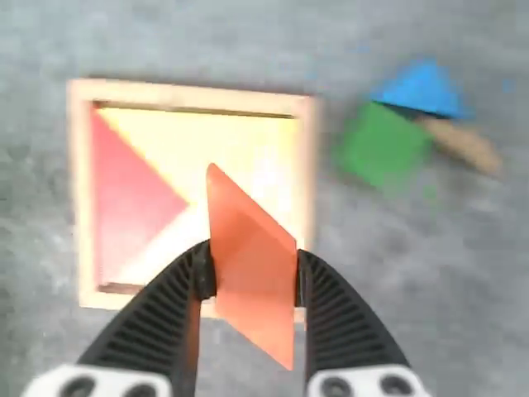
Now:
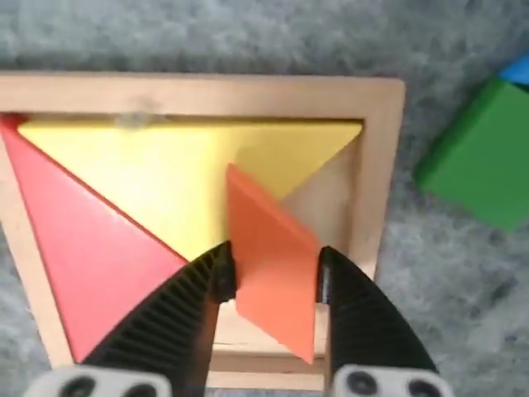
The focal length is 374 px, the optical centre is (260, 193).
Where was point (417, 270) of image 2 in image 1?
[340, 227]
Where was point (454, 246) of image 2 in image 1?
[362, 210]
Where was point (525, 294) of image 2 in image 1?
[415, 248]
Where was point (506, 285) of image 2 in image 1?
[401, 240]
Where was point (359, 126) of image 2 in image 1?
[296, 120]
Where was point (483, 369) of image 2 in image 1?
[397, 314]
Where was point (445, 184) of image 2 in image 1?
[347, 159]
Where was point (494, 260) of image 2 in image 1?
[389, 220]
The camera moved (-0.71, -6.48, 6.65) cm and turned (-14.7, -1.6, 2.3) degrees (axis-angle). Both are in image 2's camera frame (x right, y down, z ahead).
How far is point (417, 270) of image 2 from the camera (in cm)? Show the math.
In image 1: (340, 227)
Lens distortion: small
Corrected for the turn = (340, 227) rotated by (14.7, 1.6, -2.3) degrees = (351, 127)
Parallax in y = 127 − 270 = -143 px
Pixels from centre = 127 − 193 = -66 px
Depth = (focal length × move down − pixels from centre × move ahead) ÷ parallax = (374 × (-6.48) − (-66) × 6.65) ÷ (-143) = (-2423.52 − (-438.9)) ÷ (-143) = -1984.62 ÷ (-143) = 13.9 cm
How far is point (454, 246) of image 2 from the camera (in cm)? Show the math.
In image 1: (362, 210)
Lens distortion: small
Corrected for the turn = (362, 210) rotated by (14.7, 1.6, -2.3) degrees = (375, 108)
Parallax in y = 108 − 246 = -138 px
Pixels from centre = 108 − 193 = -85 px
Depth = (focal length × move down − pixels from centre × move ahead) ÷ parallax = (374 × (-6.48) − (-85) × 6.65) ÷ (-138) = (-2423.52 − (-565.25)) ÷ (-138) = -1858.27 ÷ (-138) = 13.5 cm
